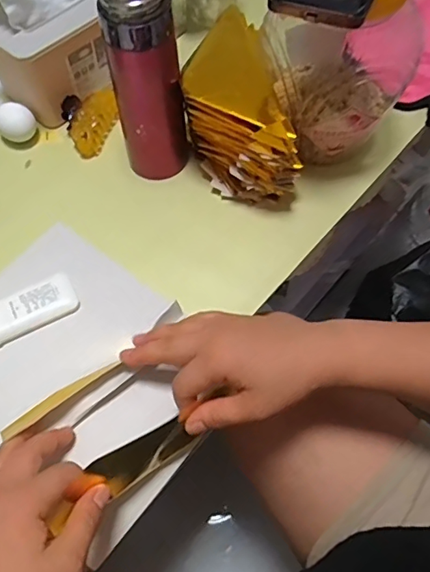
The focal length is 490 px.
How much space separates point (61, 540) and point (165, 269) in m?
0.292

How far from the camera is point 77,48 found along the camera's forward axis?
21.36 inches

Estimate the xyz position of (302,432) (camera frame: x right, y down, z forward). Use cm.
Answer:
(7.7, 13.0, 44.4)

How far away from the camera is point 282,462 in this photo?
1.480 feet

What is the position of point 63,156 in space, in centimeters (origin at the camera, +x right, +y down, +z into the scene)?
(-18.0, -15.4, 57.4)

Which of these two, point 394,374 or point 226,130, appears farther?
point 226,130

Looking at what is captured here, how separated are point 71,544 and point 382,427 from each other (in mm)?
279

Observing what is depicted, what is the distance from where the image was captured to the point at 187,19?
2.206 ft

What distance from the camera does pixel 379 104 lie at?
0.532m

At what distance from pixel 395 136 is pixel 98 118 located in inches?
13.27

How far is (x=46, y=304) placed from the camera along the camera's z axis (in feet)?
1.528

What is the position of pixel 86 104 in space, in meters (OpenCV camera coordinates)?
(-0.148, -0.208, 0.558)

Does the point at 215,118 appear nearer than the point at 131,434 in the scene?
No

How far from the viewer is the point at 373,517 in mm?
427

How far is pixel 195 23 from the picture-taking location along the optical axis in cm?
67.9

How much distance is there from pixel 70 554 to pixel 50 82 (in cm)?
47.6

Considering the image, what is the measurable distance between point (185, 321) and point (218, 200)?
0.581 feet

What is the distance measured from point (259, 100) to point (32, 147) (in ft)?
0.966

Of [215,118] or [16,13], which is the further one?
[16,13]

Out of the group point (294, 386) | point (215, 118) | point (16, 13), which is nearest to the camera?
point (294, 386)

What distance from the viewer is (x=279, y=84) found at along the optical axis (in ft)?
1.815

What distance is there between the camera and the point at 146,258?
53.6 cm

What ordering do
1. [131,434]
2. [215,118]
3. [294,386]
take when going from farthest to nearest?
1. [215,118]
2. [131,434]
3. [294,386]
